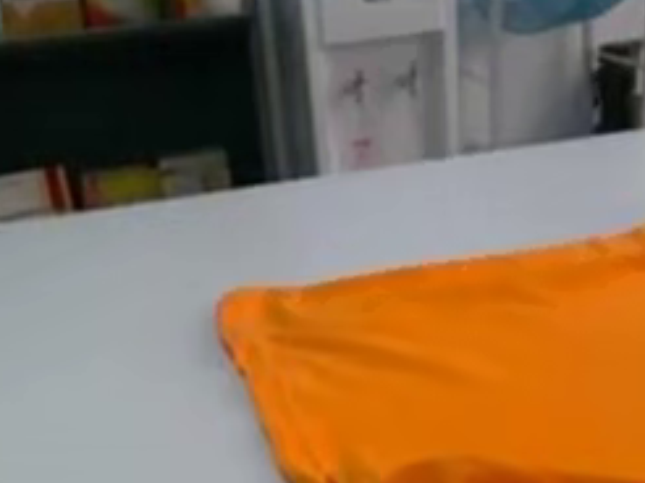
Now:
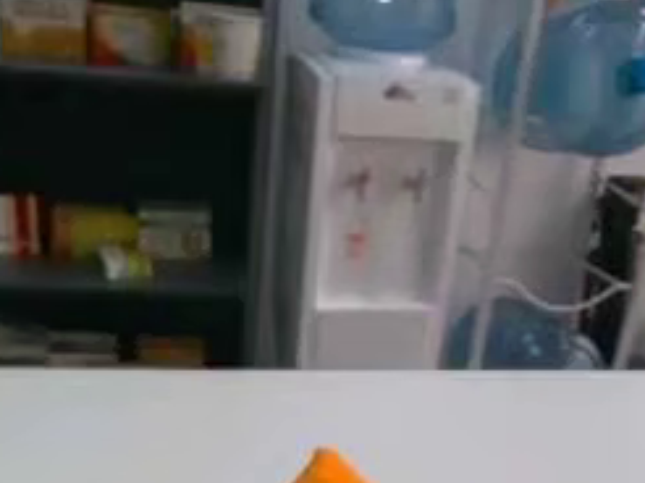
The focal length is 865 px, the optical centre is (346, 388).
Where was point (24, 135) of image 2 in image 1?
[43, 111]
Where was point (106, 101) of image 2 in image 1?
[111, 65]
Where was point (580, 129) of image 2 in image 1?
[560, 2]
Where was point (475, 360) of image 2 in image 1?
hidden
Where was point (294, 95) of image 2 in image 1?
[282, 21]
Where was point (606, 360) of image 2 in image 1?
hidden
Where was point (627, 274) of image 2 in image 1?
hidden
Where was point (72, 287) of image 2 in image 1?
hidden
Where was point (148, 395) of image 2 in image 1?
[178, 212]
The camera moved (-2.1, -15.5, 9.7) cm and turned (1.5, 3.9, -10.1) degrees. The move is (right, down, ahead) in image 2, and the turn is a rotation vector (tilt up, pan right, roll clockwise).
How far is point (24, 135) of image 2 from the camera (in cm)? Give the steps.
Same point in image 1: (43, 111)
Lens distortion: small
Corrected for the turn = (43, 111) rotated by (-1.5, -3.9, 10.1) degrees = (31, 75)
Shift in y = 75 − 135 = -60 px
Pixels from centre = 75 − 388 = -313 px
Depth = (focal length × move down − pixels from centre × move ahead) ÷ shift = (865 × (-15.5) − (-313) × 9.7) ÷ (-60) = (-13407.5 − (-3036.1)) ÷ (-60) = -10371.4 ÷ (-60) = 172.9 cm
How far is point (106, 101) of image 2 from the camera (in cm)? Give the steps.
Same point in image 1: (111, 65)
Lens distortion: small
Corrected for the turn = (111, 65) rotated by (-1.5, -3.9, 10.1) degrees = (109, 43)
Shift in y = 43 − 101 = -58 px
Pixels from centre = 43 − 388 = -345 px
Depth = (focal length × move down − pixels from centre × move ahead) ÷ shift = (865 × (-15.5) − (-345) × 9.7) ÷ (-58) = (-13407.5 − (-3346.5)) ÷ (-58) = -10061 ÷ (-58) = 173.5 cm
